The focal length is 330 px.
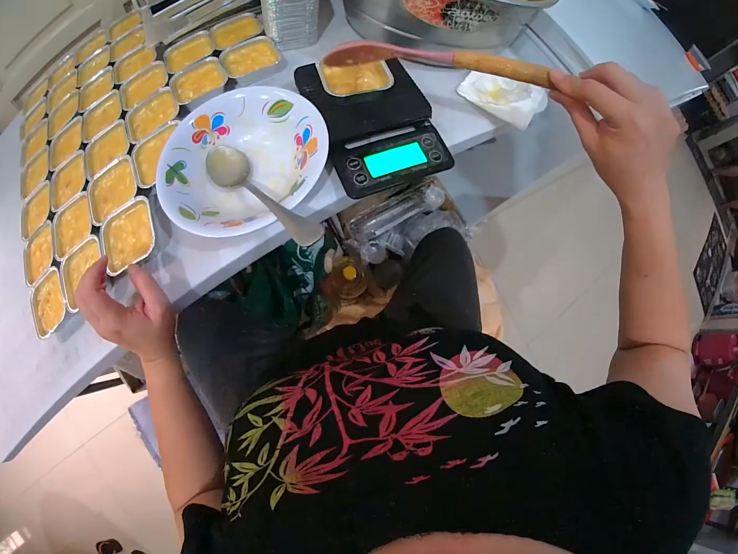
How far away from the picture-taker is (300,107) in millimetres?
299

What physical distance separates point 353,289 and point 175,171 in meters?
0.636

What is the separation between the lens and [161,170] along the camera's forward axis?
26.8 centimetres

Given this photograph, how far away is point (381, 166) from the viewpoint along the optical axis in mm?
328

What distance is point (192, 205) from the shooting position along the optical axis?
28.0 cm

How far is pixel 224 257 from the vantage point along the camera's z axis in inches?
12.13

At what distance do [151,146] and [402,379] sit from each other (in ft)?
1.230

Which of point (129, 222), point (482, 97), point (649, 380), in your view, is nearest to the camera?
point (649, 380)

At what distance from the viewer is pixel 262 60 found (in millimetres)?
341

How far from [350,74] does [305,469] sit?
370 millimetres

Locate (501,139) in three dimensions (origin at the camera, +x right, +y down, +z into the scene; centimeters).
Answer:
(27.5, -29.5, 60.0)

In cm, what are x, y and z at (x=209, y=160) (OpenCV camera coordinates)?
(-17.7, -13.1, 31.2)

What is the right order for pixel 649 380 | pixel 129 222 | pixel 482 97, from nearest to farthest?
pixel 649 380 → pixel 129 222 → pixel 482 97

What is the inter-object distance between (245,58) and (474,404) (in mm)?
470

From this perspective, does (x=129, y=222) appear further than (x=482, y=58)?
Yes

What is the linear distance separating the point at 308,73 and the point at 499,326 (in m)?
1.036

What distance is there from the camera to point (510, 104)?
1.181 ft

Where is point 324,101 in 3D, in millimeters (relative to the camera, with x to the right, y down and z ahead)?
(-53, -201, 331)

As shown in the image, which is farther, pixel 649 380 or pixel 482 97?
pixel 482 97

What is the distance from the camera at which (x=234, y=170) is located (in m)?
0.316

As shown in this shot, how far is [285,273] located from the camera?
0.837 m

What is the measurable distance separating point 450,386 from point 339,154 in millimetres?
255
